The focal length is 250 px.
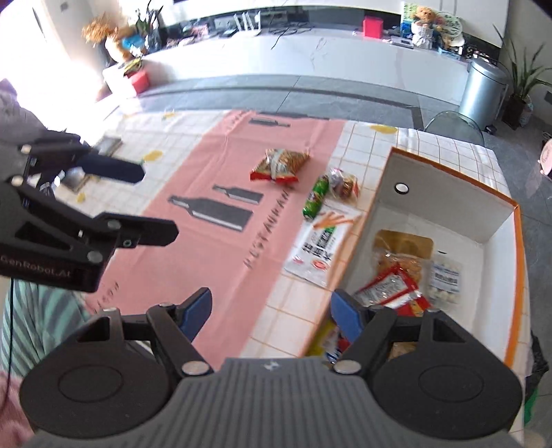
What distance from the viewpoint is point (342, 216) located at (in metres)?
0.399

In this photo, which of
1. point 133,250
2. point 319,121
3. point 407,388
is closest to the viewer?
point 407,388

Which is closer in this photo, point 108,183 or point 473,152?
point 473,152

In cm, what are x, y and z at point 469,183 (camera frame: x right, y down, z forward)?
(27.2, -6.8, 27.4)

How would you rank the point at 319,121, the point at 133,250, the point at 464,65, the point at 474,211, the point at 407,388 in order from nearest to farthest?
the point at 407,388 < the point at 474,211 < the point at 133,250 < the point at 319,121 < the point at 464,65

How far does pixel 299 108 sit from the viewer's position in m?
1.325

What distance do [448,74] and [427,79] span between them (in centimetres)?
15.4

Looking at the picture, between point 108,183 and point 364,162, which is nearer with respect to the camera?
point 364,162

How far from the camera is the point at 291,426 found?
39 millimetres

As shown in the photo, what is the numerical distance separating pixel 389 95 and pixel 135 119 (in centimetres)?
141.7

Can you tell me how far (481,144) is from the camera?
1.038 m

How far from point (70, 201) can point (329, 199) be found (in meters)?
0.662

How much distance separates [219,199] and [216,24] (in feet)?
6.585

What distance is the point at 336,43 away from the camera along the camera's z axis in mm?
1269

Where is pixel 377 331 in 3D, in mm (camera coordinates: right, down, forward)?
(34, 32, 74)

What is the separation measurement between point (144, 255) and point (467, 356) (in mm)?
460

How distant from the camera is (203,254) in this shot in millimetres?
402

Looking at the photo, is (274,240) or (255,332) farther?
(274,240)

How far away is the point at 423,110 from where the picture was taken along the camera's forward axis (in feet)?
4.006

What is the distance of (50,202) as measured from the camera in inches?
3.75

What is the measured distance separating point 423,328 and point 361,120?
136.4 centimetres

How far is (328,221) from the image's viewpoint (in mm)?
397

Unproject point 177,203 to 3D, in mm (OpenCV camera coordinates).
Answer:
(-179, -55, 471)
